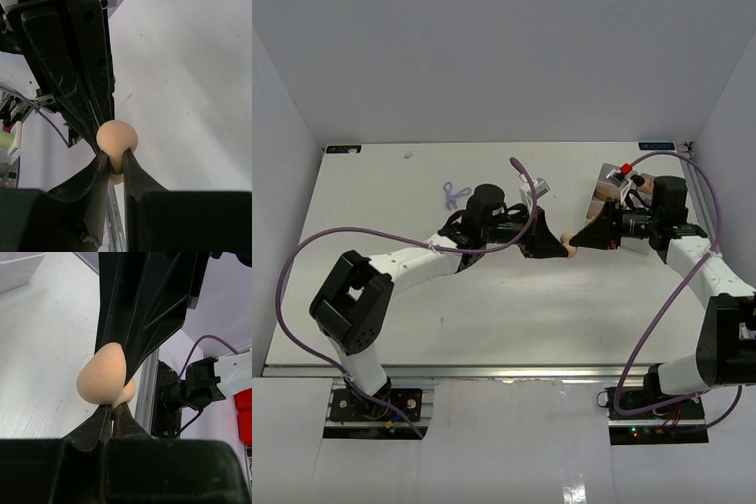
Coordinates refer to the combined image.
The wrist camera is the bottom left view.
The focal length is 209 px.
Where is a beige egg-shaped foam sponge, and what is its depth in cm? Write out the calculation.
Pixel: (100, 376)
Edges: (77, 388), (125, 370)
Apparent size = sqrt((125 - 77)^2 + (388 - 370)^2) = 51 px
True size ≈ 3.0 cm
Depth = focal length * true size / apparent size = 209 * 3.0 / 51 = 12.3 cm
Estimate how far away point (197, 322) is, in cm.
65.3
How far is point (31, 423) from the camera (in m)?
0.289
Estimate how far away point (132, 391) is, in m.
0.147
